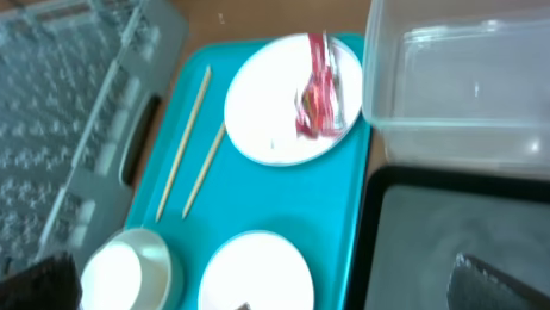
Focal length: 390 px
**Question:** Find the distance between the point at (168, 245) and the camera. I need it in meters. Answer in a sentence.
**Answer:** Relative to the camera, the point at (168, 245) sits at a depth of 0.493 m.

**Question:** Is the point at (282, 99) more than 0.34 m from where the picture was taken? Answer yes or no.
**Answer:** yes

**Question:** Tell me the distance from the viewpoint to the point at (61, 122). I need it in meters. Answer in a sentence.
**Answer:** The point at (61, 122) lies at roughly 0.652 m from the camera.

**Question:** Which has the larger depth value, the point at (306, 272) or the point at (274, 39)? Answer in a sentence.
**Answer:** Depth comparison of the point at (306, 272) and the point at (274, 39): the farther is the point at (274, 39).

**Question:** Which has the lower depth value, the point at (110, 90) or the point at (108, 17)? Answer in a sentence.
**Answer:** From the camera's viewpoint, the closer of the point at (110, 90) and the point at (108, 17) is the point at (110, 90).

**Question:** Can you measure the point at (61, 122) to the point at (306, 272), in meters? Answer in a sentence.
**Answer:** From the point at (61, 122) to the point at (306, 272) it is 0.516 m.

